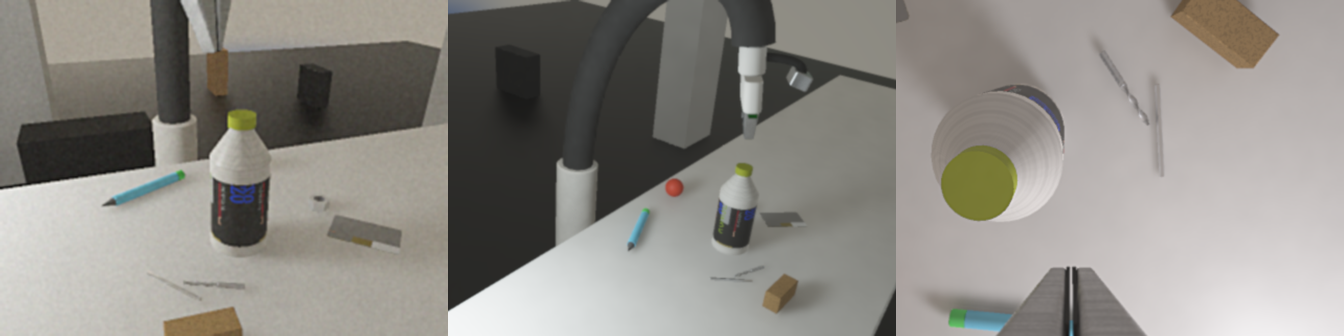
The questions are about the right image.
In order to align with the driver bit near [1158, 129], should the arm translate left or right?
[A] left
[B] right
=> [B] right
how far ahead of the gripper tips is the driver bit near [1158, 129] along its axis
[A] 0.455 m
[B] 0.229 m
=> [B] 0.229 m
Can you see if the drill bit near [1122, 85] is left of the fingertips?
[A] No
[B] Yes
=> [A] No
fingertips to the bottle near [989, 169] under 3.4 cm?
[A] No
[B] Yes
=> [A] No
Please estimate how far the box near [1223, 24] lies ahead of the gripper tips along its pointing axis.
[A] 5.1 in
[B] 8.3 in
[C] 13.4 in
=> [B] 8.3 in
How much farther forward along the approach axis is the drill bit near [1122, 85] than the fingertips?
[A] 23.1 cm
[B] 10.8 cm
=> [A] 23.1 cm
